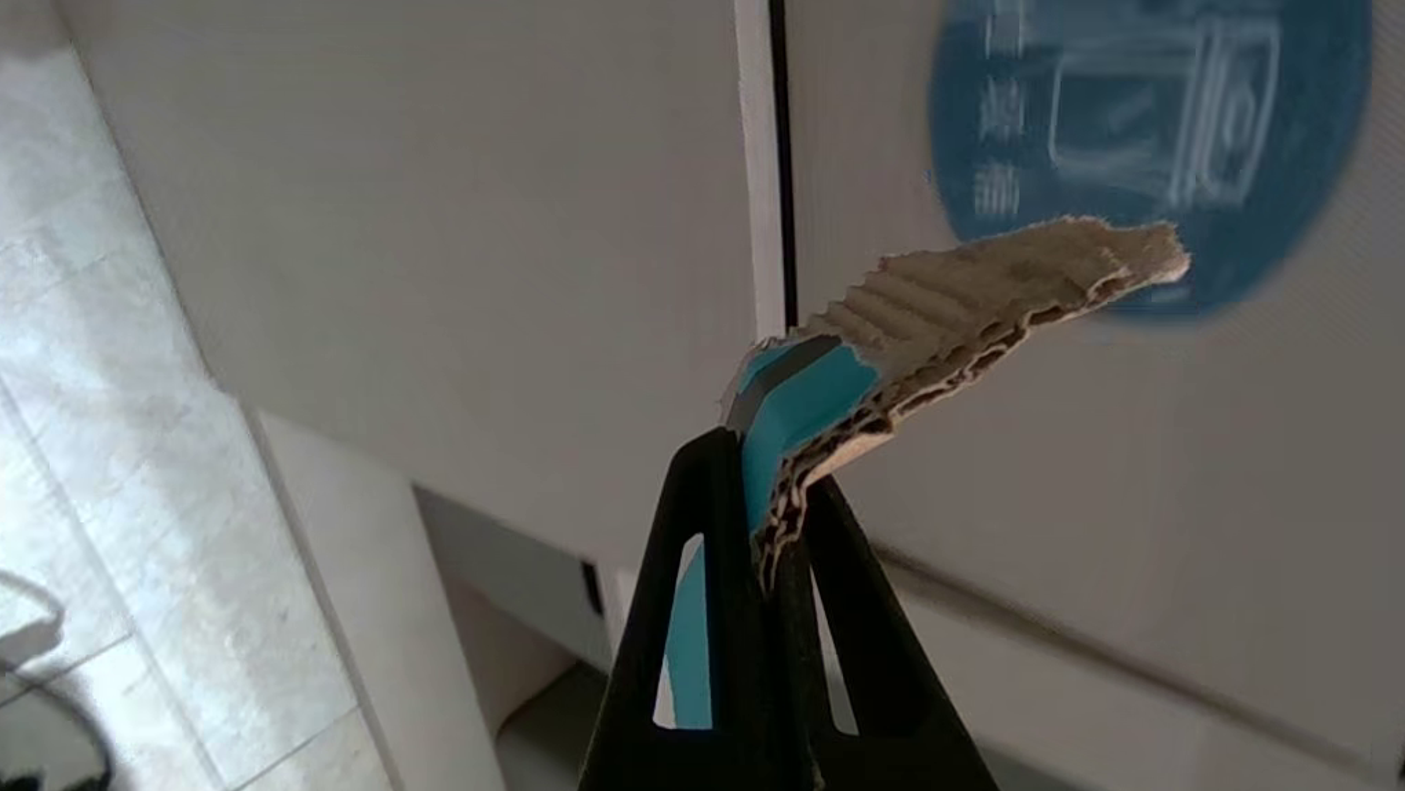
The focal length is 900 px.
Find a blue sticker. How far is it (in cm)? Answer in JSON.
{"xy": [1135, 108], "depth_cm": 18.9}
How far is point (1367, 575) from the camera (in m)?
0.203
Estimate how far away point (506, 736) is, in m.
0.998
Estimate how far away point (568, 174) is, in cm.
30.6
